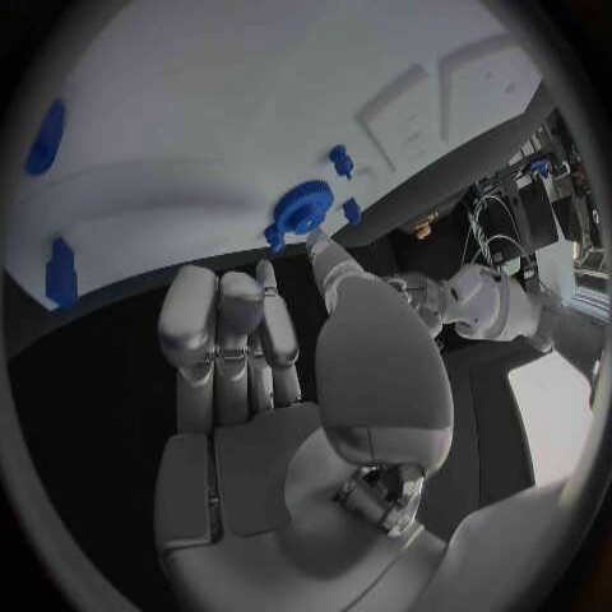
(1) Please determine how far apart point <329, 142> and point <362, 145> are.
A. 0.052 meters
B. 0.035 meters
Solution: B
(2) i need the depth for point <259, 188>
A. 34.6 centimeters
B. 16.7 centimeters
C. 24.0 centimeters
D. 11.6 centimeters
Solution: D
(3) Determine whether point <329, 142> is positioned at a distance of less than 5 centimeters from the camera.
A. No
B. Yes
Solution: A
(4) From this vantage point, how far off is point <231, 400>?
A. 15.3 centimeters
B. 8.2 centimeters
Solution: B
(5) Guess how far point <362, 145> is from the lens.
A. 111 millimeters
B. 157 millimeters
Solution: A
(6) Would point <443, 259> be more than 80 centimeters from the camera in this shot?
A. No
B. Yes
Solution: B
